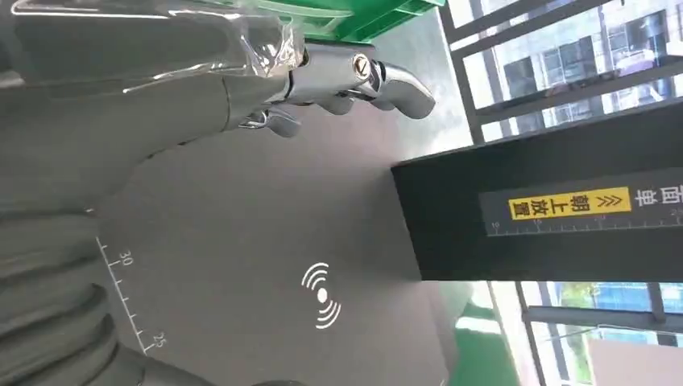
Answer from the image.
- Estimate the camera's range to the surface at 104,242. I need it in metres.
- about 0.171 metres
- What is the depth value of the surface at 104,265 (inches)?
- about 6.7 inches
